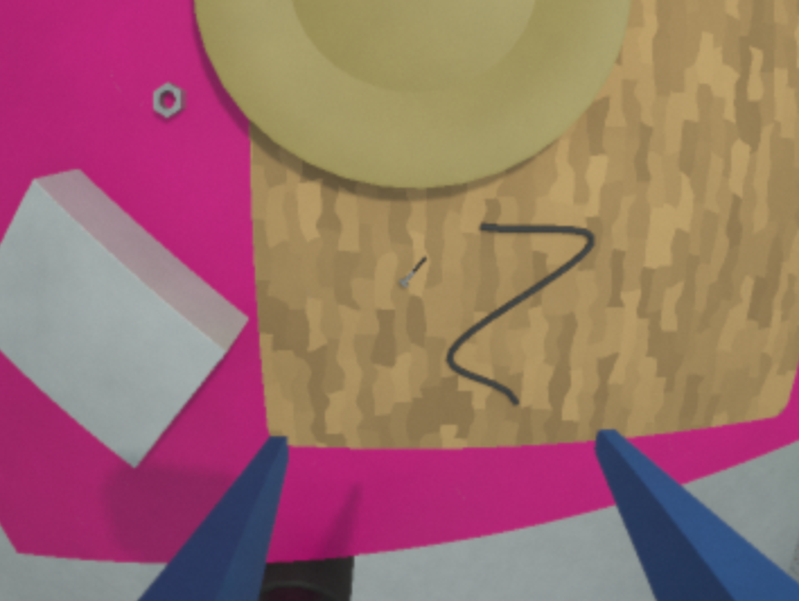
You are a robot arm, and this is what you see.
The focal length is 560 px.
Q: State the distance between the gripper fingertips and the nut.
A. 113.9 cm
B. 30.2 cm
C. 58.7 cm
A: B. 30.2 cm
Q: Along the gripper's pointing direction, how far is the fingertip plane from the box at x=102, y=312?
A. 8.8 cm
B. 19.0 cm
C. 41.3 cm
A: B. 19.0 cm
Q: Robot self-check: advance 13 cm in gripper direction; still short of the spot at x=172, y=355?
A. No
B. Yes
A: B. Yes
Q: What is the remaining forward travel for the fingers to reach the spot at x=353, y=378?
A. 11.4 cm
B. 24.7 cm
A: B. 24.7 cm
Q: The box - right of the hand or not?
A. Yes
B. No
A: B. No
